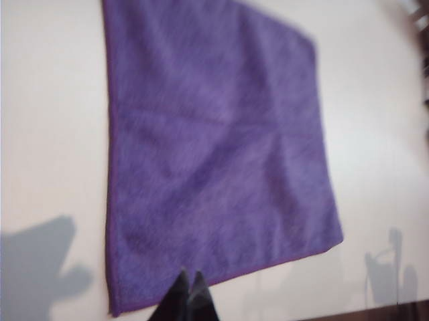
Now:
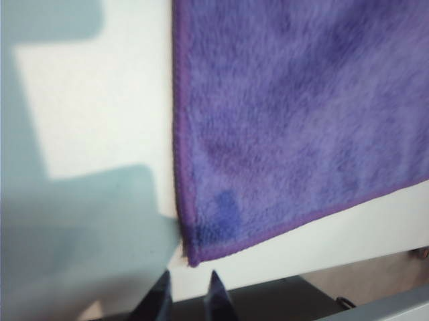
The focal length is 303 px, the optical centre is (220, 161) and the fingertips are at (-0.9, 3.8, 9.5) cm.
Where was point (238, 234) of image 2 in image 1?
[146, 295]
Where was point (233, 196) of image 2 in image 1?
[143, 268]
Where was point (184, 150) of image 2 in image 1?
[112, 237]
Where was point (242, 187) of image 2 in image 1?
[149, 263]
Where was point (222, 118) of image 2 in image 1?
[134, 220]
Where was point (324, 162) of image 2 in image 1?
[202, 248]
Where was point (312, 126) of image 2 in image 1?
[188, 224]
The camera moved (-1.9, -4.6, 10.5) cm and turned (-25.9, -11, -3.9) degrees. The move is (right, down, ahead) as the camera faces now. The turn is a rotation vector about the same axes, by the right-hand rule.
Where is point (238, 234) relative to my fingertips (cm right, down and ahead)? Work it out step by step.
In image 1: (146, 295)
Lens distortion: small
Without the rotation = (146, 295) rotated by (25.9, 11, 3.9) degrees = (206, 146)
Parallax in y = 146 - 234 = -88 px
Pixels from centre = 146 - 161 = -15 px
Depth = (focal length × move down - pixels from centre × move ahead) / parallax = (303 × (-4.6) - (-15) × 10.5) / (-88) = (-1393.8 - (-157.5)) / (-88) = -1236.3 / (-88) = 14.0 cm
Right of the camera = (x - centre x) × depth / focal length = (238 - 220) × 14.0 / 303 = 0.8 cm
Down from the camera = (y - centre y) × depth / focal length = (234 - 161) × 14.0 / 303 = 3.4 cm
Offset = (right, down, depth) - fingertips = (0.8, 3.4, 14.0) - (-0.9, 3.8, 9.5) = (1.7, -0.4, 4.5) cm
Between the fingers? no
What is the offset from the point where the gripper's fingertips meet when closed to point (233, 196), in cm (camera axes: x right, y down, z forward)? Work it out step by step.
In image 1: (143, 268)
Lens distortion: small
Without the rotation = (143, 268) rotated by (25.9, 11, 3.9) degrees = (204, 122)
Parallax in y = 122 - 196 = -74 px
Pixels from centre = 122 - 161 = -39 px
Depth = (focal length × move down - pixels from centre × move ahead) / parallax = (303 × (-4.6) - (-39) × 10.5) / (-74) = (-1393.8 - (-409.5)) / (-74) = -984.3 / (-74) = 13.3 cm
Right of the camera = (x - centre x) × depth / focal length = (233 - 220) × 13.3 / 303 = 0.6 cm
Down from the camera = (y - centre y) × depth / focal length = (196 - 161) × 13.3 / 303 = 1.5 cm
Offset = (right, down, depth) - fingertips = (0.6, 1.5, 13.3) - (-0.9, 3.8, 9.5) = (1.5, -2.3, 3.8) cm
Between the fingers? no
